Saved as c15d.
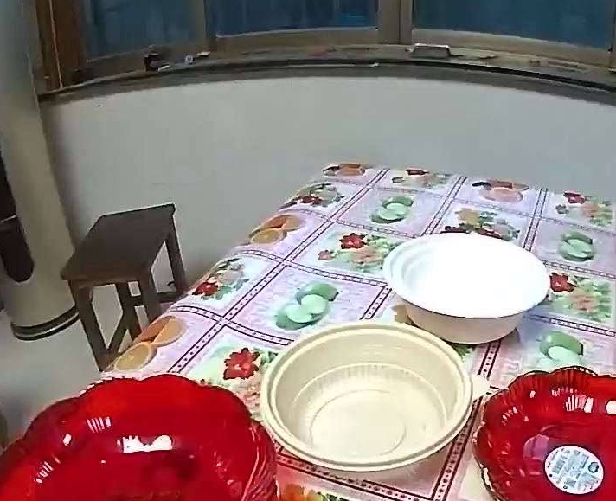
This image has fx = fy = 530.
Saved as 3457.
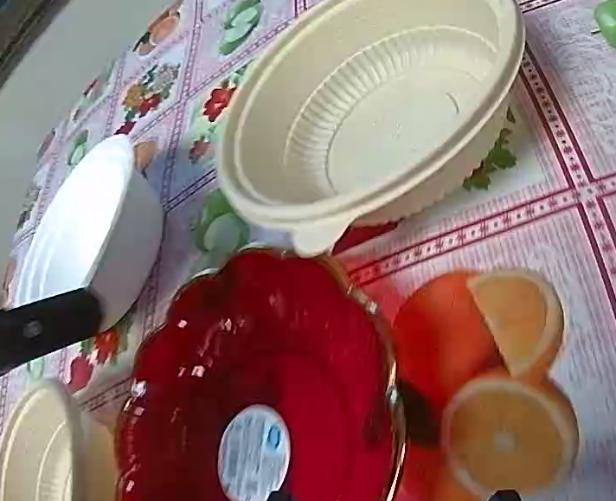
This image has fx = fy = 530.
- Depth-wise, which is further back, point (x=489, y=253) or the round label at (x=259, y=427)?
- The round label at (x=259, y=427)
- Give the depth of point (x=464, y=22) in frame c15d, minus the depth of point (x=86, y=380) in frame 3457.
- 105.3 centimetres
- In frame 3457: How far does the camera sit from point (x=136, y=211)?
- 30.2 centimetres
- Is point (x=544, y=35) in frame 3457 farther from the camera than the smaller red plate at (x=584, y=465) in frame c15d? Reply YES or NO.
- NO
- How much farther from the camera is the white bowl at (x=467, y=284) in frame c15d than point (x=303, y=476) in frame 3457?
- 29.8 centimetres
